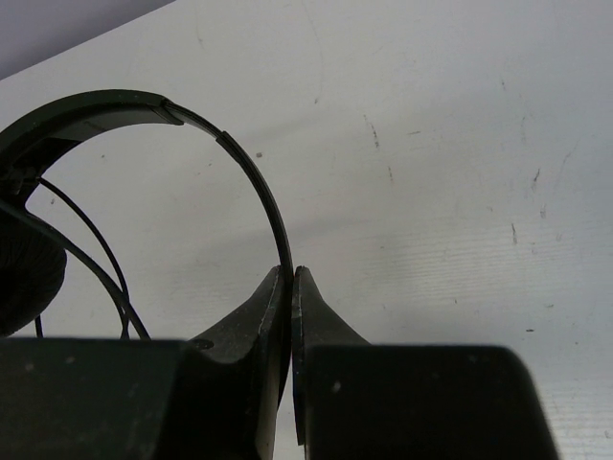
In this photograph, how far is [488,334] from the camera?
10.61 inches

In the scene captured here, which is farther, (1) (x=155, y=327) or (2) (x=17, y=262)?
(1) (x=155, y=327)

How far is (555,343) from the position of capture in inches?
10.02

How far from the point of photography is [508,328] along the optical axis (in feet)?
0.872

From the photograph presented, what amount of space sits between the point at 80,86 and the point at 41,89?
7.6cm

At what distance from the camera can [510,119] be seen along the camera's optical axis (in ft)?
0.940

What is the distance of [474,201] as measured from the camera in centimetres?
28.7

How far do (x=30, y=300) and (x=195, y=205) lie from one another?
22.3 cm

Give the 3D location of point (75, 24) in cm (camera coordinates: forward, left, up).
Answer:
(46.7, 29.2, 26.6)

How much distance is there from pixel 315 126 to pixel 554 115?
0.189 m

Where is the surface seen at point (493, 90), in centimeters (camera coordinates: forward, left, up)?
(29.4, -14.8, 11.5)

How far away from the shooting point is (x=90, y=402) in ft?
0.099

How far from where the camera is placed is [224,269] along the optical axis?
1.168 feet

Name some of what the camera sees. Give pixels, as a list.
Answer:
- thin headband (250, 174)

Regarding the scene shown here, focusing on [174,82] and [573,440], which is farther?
[174,82]

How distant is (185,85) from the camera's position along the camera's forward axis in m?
0.409

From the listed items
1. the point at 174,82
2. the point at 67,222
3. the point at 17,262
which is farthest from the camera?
the point at 67,222

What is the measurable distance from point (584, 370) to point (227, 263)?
28.9cm
